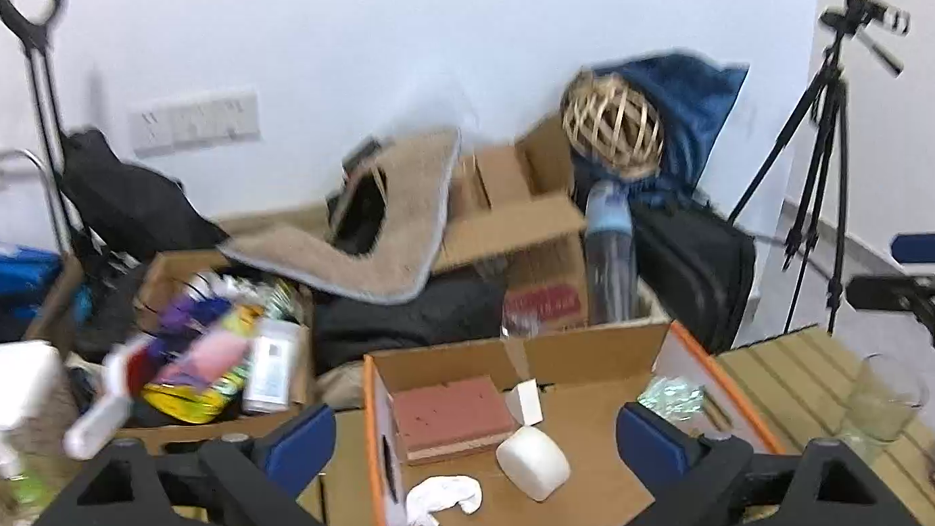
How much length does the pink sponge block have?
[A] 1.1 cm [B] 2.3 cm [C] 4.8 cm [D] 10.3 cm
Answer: D
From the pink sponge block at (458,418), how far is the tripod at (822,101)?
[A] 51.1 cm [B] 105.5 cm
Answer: B
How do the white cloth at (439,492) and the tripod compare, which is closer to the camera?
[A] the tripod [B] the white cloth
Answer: B
